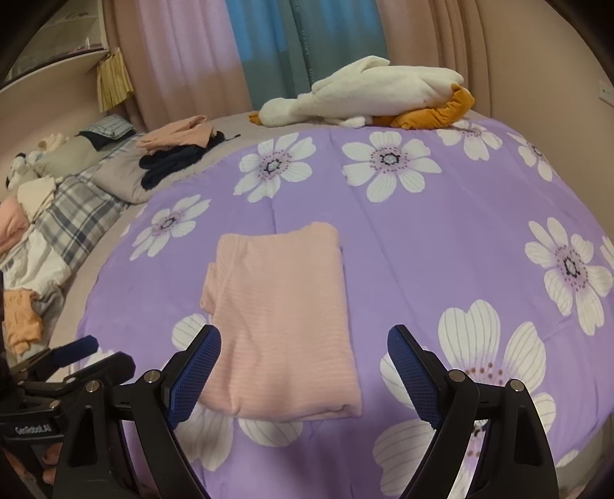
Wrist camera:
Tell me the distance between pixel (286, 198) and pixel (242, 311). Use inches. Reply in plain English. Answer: About 12.2 inches apart.
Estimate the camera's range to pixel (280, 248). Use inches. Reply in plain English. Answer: 12.8 inches from the camera.
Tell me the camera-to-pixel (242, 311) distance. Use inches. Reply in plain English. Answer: Roughly 9.9 inches.
